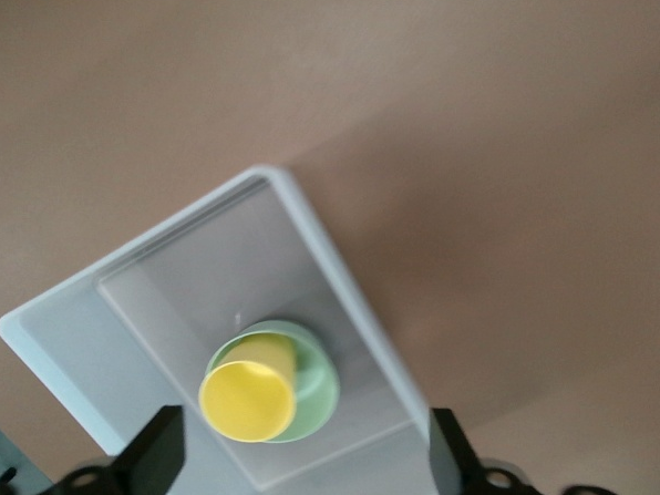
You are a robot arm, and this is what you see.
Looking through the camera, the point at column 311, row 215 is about 0.383m away.
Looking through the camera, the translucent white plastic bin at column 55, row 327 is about 0.346m away.
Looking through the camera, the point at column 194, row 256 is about 0.398m away.
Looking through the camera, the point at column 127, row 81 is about 0.355m away.
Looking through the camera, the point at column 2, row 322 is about 0.307m away.
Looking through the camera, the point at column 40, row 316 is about 0.333m away.
